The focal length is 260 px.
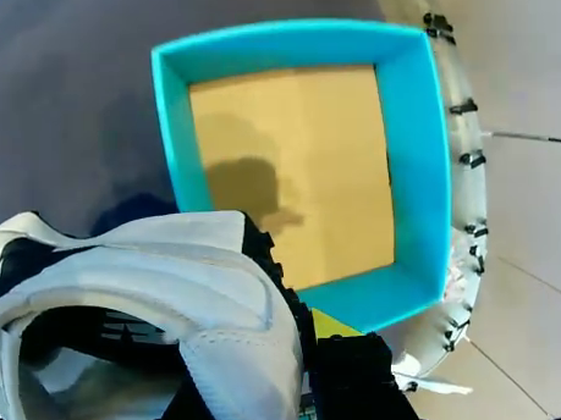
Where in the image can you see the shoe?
[165,296]

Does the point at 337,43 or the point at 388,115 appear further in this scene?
the point at 388,115

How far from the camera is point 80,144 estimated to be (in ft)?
1.022

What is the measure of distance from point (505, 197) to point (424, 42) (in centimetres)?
147.1

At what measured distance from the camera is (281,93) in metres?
0.341

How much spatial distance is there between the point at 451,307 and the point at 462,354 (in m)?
0.523

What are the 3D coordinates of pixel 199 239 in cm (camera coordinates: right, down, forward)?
(-3.8, 1.4, 11.6)

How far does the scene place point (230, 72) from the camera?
308mm

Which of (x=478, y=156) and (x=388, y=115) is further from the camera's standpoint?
(x=478, y=156)

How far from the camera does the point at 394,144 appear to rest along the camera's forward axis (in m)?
0.360

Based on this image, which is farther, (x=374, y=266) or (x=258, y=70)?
(x=374, y=266)

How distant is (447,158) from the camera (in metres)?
0.255

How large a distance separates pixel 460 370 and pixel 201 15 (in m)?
2.602

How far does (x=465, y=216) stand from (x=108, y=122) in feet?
6.039

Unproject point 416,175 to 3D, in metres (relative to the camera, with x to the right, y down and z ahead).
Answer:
(0.190, -0.050, 0.324)

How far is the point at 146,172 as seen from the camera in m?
0.343

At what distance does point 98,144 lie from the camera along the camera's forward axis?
319 mm

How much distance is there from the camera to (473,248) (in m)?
1.433

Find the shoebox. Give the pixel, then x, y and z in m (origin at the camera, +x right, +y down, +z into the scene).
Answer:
(170, 123), at (-0.102, -0.080, 0.213)
